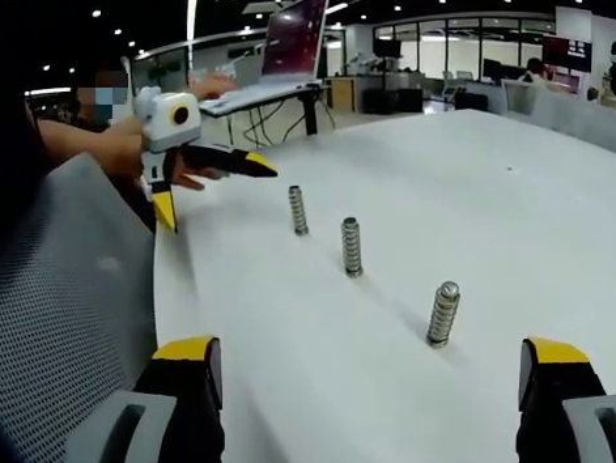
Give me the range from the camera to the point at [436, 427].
It's roughly 0.12 metres from the lens.
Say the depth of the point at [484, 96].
3.85 metres.
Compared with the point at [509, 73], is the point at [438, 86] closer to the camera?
No.
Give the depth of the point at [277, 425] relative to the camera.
The point at [277, 425] sits about 0.14 metres away.
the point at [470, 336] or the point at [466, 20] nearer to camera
It's the point at [470, 336].
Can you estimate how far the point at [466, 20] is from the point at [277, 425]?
6.49 metres
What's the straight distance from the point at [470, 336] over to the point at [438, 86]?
I'd say 6.37 metres.
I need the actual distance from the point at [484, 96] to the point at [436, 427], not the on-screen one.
I get 5.49 metres.
